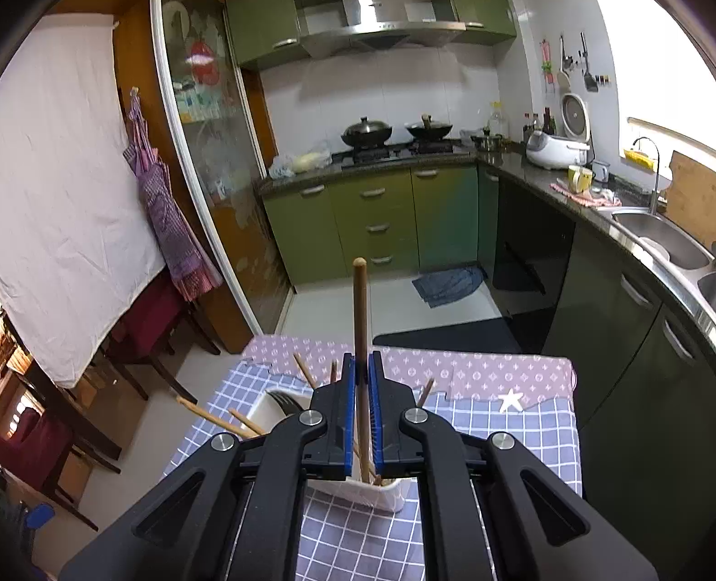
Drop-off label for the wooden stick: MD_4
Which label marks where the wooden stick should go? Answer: The wooden stick should go to MD_4.
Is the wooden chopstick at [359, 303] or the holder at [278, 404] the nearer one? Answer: wooden chopstick
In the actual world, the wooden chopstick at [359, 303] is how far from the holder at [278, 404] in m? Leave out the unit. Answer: 0.188
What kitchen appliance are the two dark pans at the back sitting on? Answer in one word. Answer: Stove
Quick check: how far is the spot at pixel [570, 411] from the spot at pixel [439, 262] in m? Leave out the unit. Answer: 1.569
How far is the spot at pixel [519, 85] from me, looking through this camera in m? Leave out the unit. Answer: 1.233
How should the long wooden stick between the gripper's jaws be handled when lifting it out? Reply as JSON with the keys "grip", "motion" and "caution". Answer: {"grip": "firm but gentle, around the shaft", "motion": "lift straight up slowly", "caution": "avoid knocking the other utensils or tipping the container"}
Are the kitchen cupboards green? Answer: Yes, they are green.
